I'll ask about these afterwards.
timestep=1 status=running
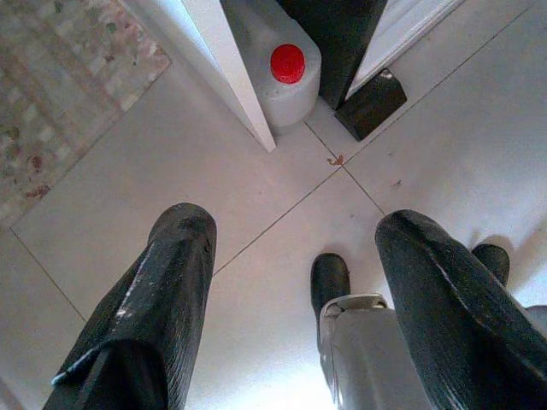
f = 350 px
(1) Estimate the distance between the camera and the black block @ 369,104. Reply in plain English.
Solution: The depth of the black block @ 369,104 is 0.609 m.
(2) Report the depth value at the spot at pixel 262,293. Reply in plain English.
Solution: The camera is separated from the spot at pixel 262,293 by 0.659 m.
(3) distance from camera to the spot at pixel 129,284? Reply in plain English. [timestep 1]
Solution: The depth of the spot at pixel 129,284 is 0.065 m.
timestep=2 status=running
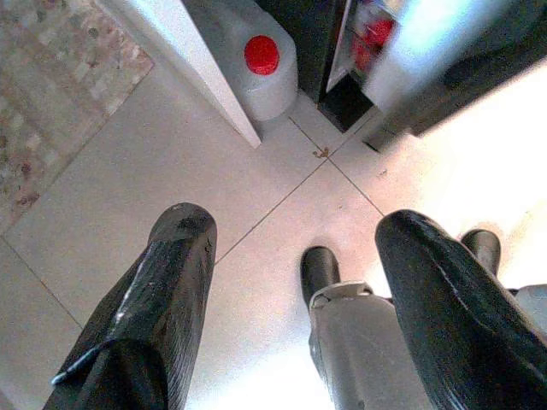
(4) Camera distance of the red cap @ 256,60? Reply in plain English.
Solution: The distance from the camera to the red cap @ 256,60 comes out to 0.445 m.
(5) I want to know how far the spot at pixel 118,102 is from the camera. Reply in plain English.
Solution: Along the camera's viewing axis, the spot at pixel 118,102 is 0.695 m out.
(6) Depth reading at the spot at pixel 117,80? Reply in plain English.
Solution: The camera is separated from the spot at pixel 117,80 by 0.693 m.
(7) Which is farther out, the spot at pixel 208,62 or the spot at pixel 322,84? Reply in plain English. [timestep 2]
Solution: Checking the spot at pixel 208,62 against the spot at pixel 322,84, the farther from the camera turns out to be the spot at pixel 322,84.
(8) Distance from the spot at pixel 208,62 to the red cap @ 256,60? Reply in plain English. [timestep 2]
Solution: A string stretched from the red cap @ 256,60 to the spot at pixel 208,62 would measure 0.182 m.
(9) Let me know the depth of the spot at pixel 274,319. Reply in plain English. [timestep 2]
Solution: From where the picture was taken, the spot at pixel 274,319 is about 0.653 m away.
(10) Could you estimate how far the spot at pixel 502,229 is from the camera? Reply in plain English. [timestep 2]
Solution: The z-distance from the camera to the spot at pixel 502,229 is 0.620 m.
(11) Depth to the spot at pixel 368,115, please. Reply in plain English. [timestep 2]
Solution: Seen from the camera, the spot at pixel 368,115 lies at a depth of 0.643 m.
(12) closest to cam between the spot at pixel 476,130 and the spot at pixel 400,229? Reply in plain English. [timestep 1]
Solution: Between the spot at pixel 400,229 and the spot at pixel 476,130, the nearer to the camera turns out to be the spot at pixel 400,229.
